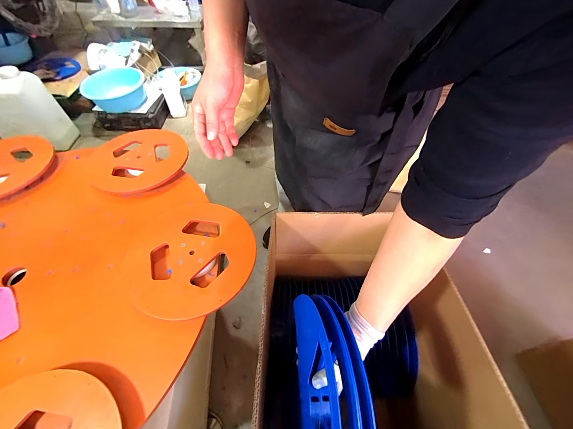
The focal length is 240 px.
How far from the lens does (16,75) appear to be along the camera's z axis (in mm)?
1152

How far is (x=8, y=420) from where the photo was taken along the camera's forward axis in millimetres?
358

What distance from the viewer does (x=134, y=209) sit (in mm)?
622

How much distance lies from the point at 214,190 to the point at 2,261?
2.738 ft

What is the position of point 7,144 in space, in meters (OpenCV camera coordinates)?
(-0.830, -0.207, 0.720)

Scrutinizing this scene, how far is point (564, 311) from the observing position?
0.994m

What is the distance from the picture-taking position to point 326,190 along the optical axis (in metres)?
0.558

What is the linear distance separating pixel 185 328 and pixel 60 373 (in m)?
0.195

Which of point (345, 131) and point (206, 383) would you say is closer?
point (345, 131)

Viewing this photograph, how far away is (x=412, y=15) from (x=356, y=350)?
0.339 meters

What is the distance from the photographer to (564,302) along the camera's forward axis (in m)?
1.036

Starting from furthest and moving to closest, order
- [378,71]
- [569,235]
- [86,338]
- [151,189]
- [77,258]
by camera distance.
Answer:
[569,235], [151,189], [77,258], [86,338], [378,71]

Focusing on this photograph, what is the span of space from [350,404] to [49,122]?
5.807ft

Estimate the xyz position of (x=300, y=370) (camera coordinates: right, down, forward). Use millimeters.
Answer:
(23, 266, 411)

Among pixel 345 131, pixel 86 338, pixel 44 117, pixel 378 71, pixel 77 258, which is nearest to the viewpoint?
pixel 378 71

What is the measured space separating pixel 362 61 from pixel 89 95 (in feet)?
5.715

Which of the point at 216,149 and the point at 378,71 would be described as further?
the point at 216,149

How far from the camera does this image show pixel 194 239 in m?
0.553

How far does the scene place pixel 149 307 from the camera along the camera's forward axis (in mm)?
468

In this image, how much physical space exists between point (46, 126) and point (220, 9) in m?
1.471

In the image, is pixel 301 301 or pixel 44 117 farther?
pixel 44 117

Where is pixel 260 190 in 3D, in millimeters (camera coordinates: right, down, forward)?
(-141, -129, 1327)

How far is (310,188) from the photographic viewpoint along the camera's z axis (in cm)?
60.2
